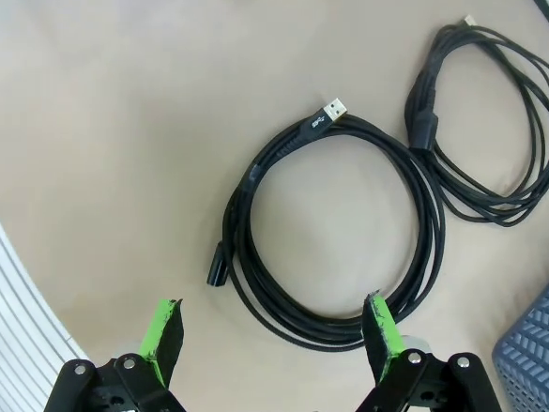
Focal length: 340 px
How far does the thinner black coil seen at x=424, y=128 lie from the point of view of this shot?
The thinner black coil seen at x=424, y=128 sits about 0.225 m away.
Depth estimate for the beige tabletop seen at x=109, y=117, please.
Approximately 0.245 m.
Which is at less depth: point x=516, y=137 or point x=17, y=309?
Point x=516, y=137 is in front.
For this image, is point x=22, y=98 less than 0.5 m away from the camera? Return a boolean.
True
Is point x=444, y=191 nearer the camera than point x=373, y=336, or is it the reverse?
That's point x=373, y=336.
Straight-line distance, the beige tabletop seen at x=109, y=117 to the thinner black coil seen at x=424, y=128?
My estimate is 0.243 m.
Range to point x=371, y=7?
That's 0.250 m.
